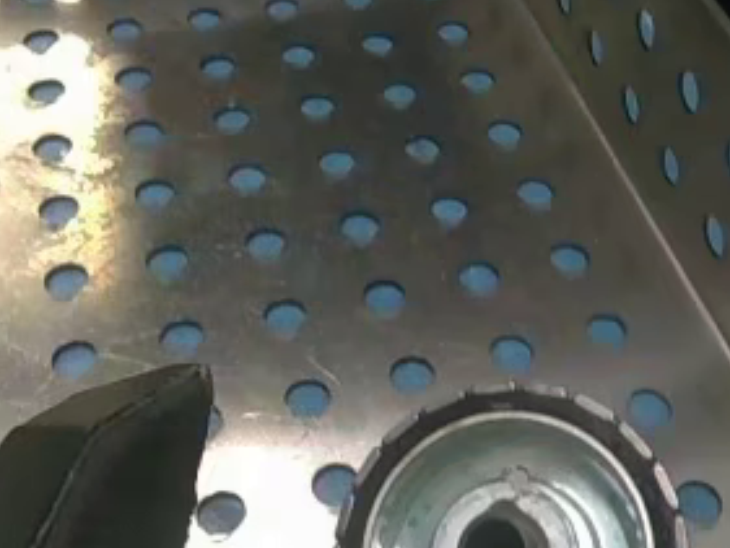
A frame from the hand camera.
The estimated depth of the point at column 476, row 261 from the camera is 6.5 inches.
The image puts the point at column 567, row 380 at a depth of 5.9 inches.
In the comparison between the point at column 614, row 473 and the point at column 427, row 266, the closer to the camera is the point at column 614, row 473.
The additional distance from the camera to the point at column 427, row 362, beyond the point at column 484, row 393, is 0.9 inches.
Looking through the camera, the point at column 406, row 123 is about 7.4 inches away.
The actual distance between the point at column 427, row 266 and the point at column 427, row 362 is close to 0.8 inches.
